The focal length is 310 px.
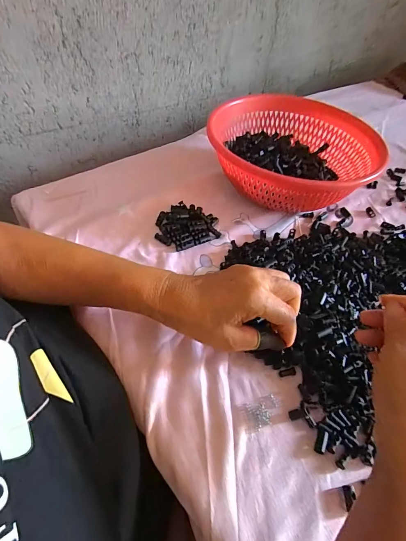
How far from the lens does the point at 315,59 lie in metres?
0.976

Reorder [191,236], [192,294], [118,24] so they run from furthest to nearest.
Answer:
[118,24]
[191,236]
[192,294]

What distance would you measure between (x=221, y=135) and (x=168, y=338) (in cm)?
35.3

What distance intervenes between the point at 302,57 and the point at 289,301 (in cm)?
97.1

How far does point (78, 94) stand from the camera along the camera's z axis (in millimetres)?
664

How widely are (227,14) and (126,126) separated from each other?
34.9cm

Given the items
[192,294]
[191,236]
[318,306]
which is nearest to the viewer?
[192,294]

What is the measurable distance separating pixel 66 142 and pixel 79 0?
26.6 cm

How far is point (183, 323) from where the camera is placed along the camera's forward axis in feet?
0.888

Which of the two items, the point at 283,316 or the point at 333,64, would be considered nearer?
the point at 283,316

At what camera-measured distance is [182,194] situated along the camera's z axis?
0.474 m

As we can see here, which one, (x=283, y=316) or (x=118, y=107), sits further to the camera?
(x=118, y=107)

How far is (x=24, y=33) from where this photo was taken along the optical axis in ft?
1.784

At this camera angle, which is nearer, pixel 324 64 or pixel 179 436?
pixel 179 436

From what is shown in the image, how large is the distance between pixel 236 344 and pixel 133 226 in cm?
24.1

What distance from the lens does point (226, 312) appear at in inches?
10.30

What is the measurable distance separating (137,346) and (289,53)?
98.8cm

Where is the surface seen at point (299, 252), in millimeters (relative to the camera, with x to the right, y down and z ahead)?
(127, -24, 402)

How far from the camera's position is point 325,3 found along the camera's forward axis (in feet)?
2.840

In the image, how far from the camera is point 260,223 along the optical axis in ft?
1.527

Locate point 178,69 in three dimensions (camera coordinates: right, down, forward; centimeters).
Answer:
(-6.0, -49.4, 75.0)

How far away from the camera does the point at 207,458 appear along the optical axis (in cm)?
26.4

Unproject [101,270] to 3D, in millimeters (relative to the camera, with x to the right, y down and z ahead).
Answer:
(-95, 0, 285)
